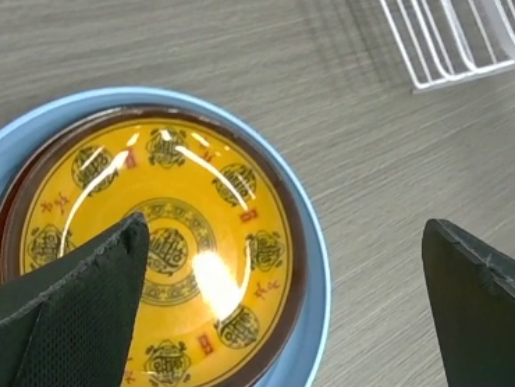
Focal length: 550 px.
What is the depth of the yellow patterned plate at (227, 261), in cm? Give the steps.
Actual size ≈ 15.1 cm
Edges: (57, 138), (262, 373)
Size in pixels = sqrt((262 - 57)^2 + (373 - 138)^2) = 312 px
Distance from the camera = focal length * actual size / size in pixels = 550 * 15.1 / 312 = 26.6 cm
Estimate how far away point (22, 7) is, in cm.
28.8
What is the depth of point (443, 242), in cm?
12.9
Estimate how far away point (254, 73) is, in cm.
35.5
